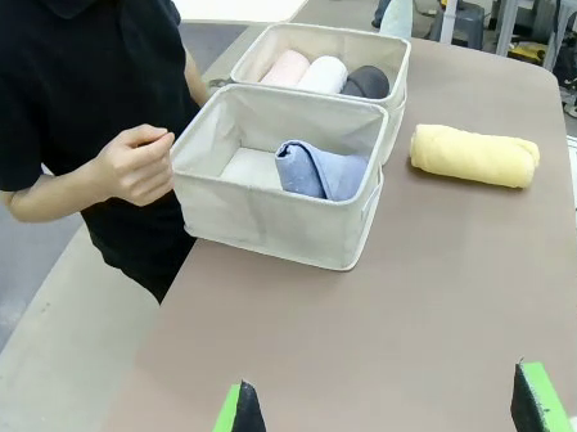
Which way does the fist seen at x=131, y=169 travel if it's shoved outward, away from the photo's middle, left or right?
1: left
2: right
1
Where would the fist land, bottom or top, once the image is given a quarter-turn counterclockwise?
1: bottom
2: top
1
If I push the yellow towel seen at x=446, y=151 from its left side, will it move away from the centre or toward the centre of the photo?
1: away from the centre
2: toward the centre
1
